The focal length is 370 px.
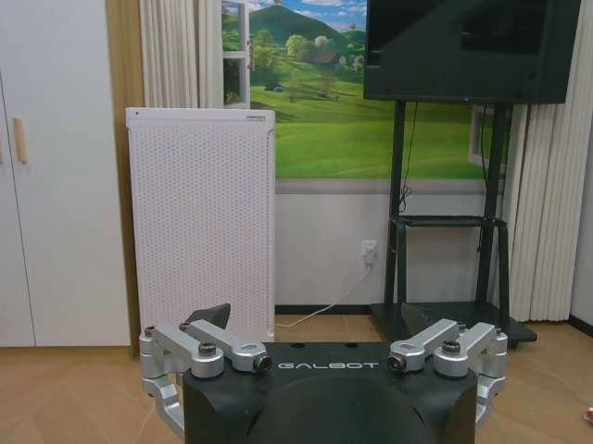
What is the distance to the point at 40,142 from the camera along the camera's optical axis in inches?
54.15

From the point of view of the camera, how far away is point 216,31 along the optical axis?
167.6 centimetres

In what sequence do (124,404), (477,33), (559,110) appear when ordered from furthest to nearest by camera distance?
1. (559,110)
2. (477,33)
3. (124,404)

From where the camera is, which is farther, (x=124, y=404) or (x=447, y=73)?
(x=447, y=73)

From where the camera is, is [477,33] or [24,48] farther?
[477,33]

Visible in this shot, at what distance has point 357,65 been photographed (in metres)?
1.83

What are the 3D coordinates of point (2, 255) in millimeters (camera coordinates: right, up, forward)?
(-1188, -114, 1446)

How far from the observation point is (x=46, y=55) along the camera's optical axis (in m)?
1.32

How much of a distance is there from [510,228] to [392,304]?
2.396 feet

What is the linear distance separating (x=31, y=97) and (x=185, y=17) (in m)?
0.73

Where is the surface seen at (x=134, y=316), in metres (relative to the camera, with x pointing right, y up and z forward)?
(-0.696, -0.382, 1.541)

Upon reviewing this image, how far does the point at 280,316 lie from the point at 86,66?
4.833 feet

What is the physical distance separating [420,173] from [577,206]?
2.652 ft

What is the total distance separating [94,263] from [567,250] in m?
2.28

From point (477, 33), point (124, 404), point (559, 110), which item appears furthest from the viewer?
point (559, 110)

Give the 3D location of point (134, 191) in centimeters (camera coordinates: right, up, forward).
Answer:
(-63.1, 13.6, 139.9)

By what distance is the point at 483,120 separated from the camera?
1906mm

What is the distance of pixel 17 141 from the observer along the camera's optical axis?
53.80 inches

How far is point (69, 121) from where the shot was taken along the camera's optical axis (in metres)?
1.36

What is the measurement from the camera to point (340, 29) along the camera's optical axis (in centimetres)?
179.9

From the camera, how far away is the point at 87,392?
4.426 ft

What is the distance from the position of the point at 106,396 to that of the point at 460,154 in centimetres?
196.6
